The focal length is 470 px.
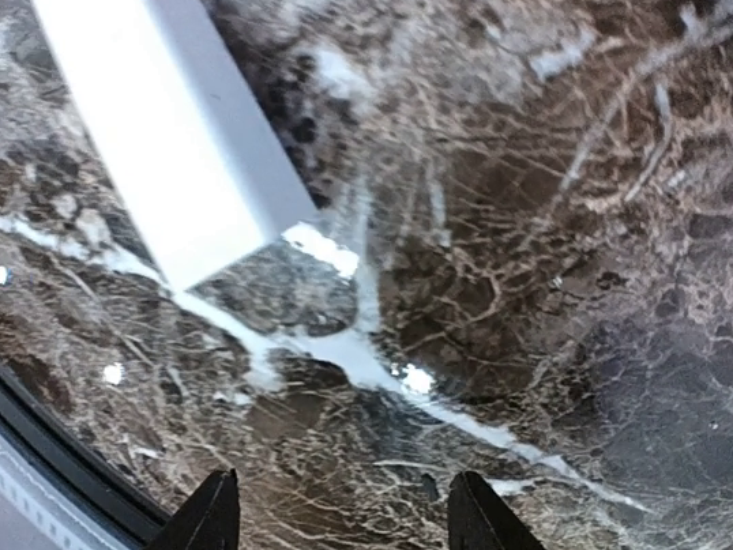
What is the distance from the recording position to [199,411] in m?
0.134

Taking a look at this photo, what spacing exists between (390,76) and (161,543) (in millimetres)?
97

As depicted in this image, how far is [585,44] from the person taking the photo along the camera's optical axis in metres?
0.079

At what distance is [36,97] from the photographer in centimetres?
11.2

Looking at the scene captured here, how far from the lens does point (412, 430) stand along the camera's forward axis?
11.8 centimetres

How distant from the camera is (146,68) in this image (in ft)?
0.242

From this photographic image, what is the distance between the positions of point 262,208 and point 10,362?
6.41 inches

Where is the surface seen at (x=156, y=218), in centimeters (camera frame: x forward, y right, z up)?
(8.3, -4.0, 1.1)

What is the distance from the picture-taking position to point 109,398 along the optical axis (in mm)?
144

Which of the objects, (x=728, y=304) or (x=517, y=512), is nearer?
(x=728, y=304)

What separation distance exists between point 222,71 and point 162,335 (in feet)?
0.257

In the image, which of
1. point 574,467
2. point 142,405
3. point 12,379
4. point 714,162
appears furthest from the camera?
point 12,379

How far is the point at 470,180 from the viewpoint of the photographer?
94mm

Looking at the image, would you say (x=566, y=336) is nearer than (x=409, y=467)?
Yes

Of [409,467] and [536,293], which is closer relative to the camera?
[536,293]

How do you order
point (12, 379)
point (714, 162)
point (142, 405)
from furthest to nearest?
point (12, 379) > point (142, 405) > point (714, 162)

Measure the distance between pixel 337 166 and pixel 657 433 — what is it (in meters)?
0.106

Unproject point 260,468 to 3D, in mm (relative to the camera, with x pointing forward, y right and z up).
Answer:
(136, -33, -61)

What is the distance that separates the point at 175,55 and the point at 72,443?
0.169 metres

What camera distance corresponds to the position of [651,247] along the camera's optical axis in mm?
89

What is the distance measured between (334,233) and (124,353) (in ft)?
0.274

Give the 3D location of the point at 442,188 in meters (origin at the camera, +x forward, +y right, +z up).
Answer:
(0.096, 0.016, 0.018)

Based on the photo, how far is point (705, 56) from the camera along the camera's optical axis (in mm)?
72
